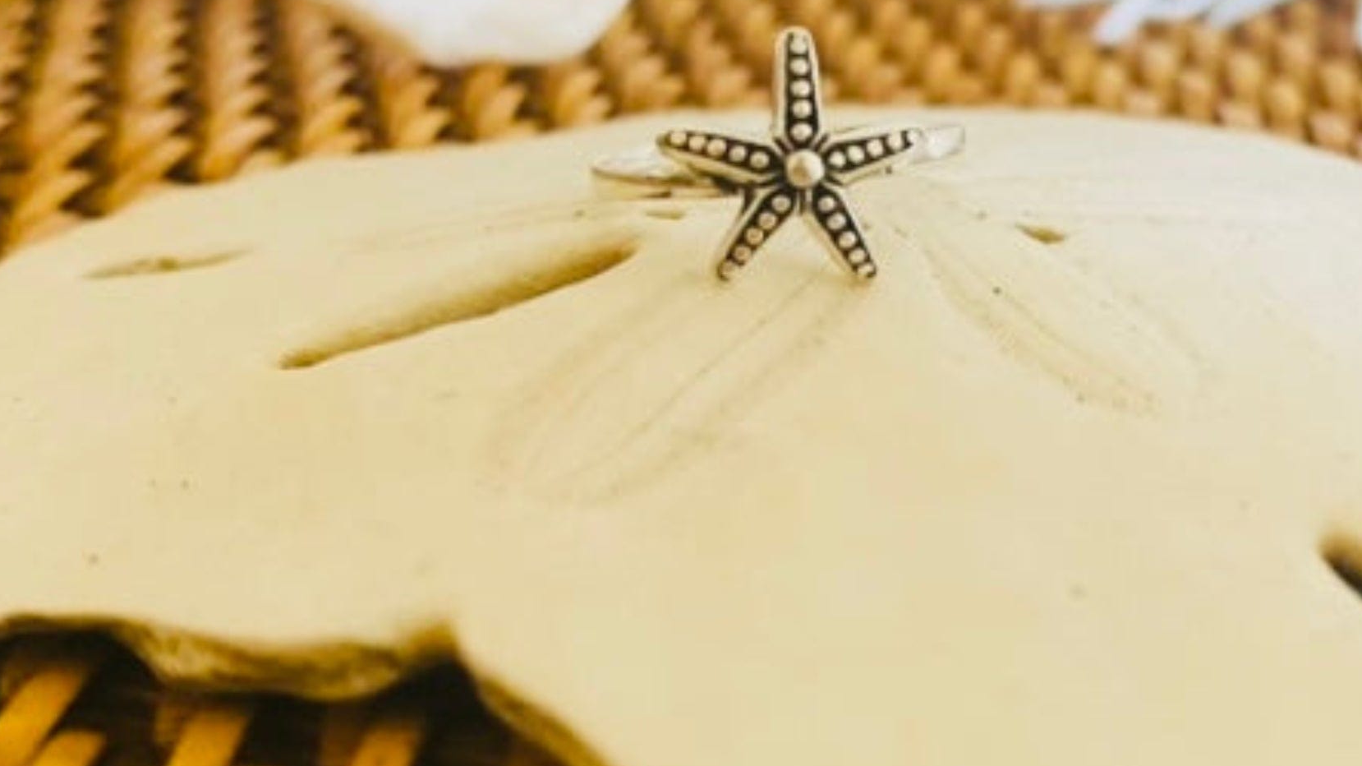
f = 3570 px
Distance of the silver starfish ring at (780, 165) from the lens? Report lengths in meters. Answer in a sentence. In this image, the depth of the silver starfish ring at (780, 165) is roughly 0.187 m.
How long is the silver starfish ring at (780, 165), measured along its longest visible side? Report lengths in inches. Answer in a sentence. The estimated length of the silver starfish ring at (780, 165) is 0.7 in.
